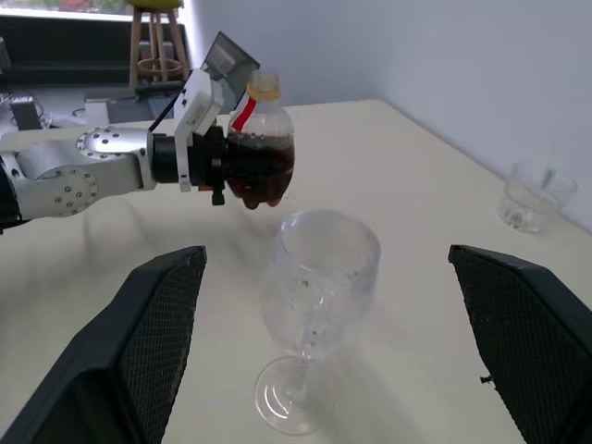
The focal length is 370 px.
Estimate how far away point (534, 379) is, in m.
0.07
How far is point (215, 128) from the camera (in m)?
0.35
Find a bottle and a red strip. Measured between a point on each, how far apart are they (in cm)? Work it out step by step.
Bottle: pixel (260, 129), depth ≈ 35.2 cm
Red strip: pixel (247, 111), depth ≈ 34.3 cm
Gap in the image plane ≈ 1.9 cm
Depth gap = 35.2 − 34.3 = 0.9 cm
Total distance = √(gap in the image plane² + depth gap²) = √(1.9² + 0.9²) = 2.1 cm
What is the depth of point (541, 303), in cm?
6.8
